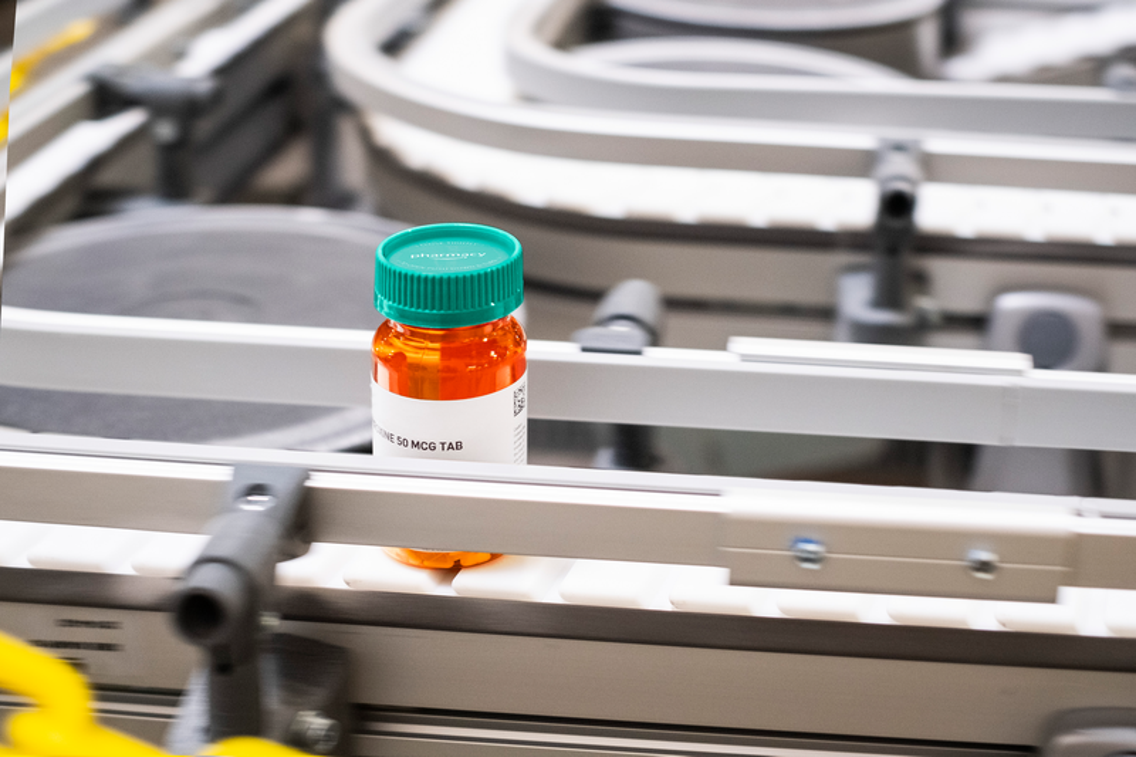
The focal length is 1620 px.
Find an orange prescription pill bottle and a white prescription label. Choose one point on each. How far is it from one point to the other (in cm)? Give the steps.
Orange prescription pill bottle: at (450, 354), depth ≈ 44.8 cm
White prescription label: at (453, 425), depth ≈ 45.7 cm
Offset across the image ≈ 2.0 cm
Depth offset = 45.7 − 44.8 = 0.9 cm
Total distance = √(offset across the image² + depth offset²) = √(2.0² + 0.9²) = 2.2 cm
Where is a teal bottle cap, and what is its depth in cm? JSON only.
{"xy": [449, 276], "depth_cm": 43.4}
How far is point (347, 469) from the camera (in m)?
0.456
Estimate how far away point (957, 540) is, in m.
0.435
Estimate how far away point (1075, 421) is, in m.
0.513
